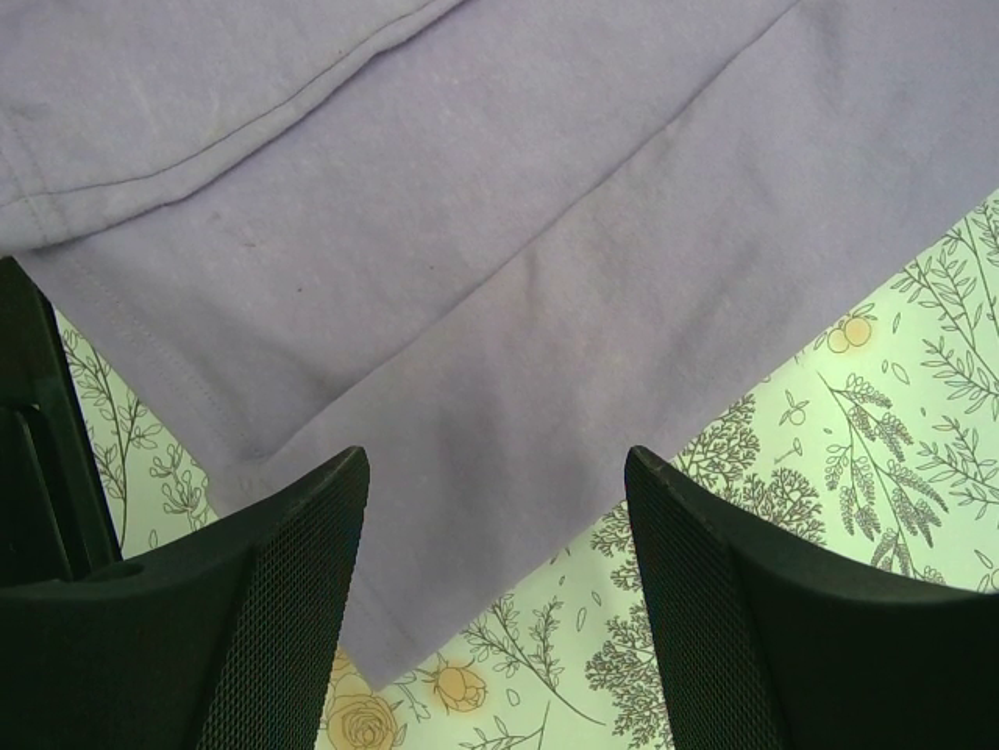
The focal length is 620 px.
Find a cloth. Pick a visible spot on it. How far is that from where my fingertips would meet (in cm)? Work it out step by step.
Where the fingertips would meet: pixel (494, 461), depth ≈ 14.9 cm
Cloth: pixel (431, 280), depth ≈ 21.6 cm
Forward = object depth − fingertip depth = 21.6 − 14.9 = 6.7 cm
Right of the fingertips ≈ -2.3 cm
Down from the fingertips ≈ -5.5 cm
Distance = √(forward² + right² + down²) = √(6.7² + (-2.3)² + (-5.5)²) = 9.0 cm
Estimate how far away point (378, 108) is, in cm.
21.2
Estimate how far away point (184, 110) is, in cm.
21.3
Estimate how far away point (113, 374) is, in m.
0.219
